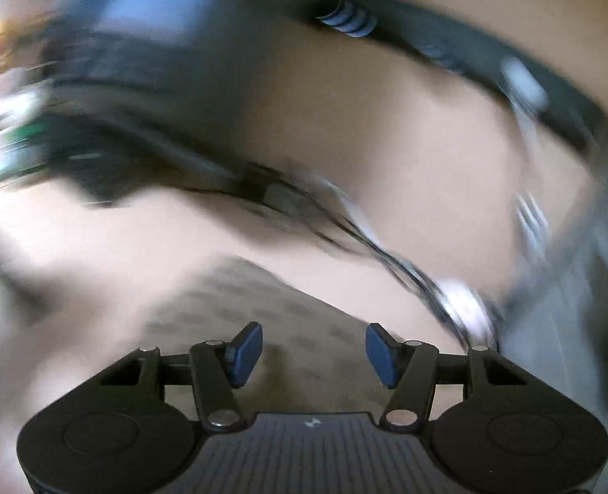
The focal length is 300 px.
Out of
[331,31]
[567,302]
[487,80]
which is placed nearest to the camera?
[567,302]

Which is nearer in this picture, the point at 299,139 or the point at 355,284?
the point at 355,284

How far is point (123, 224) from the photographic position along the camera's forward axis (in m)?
0.345

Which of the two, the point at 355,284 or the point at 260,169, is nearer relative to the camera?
the point at 355,284

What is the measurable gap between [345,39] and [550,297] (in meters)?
0.480

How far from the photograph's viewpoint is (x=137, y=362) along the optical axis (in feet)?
0.250

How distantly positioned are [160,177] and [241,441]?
50.8 centimetres

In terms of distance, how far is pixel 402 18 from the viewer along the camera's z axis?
0.337 m

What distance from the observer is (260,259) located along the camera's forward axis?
0.375 meters

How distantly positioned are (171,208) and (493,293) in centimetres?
52.0

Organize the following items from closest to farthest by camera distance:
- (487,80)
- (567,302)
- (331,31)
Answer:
(567,302) → (487,80) → (331,31)

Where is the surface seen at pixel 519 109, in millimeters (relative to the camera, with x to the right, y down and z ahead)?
(293, -194, 301)

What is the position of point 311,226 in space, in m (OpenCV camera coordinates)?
(0.012, -0.032, 0.482)

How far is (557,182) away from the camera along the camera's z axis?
328mm

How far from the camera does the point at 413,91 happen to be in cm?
39.3

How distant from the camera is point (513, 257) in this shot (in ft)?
1.325

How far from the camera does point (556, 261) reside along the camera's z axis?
282 mm

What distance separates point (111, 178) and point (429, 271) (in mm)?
526

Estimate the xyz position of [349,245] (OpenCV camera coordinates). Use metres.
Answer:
(0.072, -0.002, 0.472)

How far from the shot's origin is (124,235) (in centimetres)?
33.1

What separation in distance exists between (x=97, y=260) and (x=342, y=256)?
334 millimetres

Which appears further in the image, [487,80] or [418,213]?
[418,213]
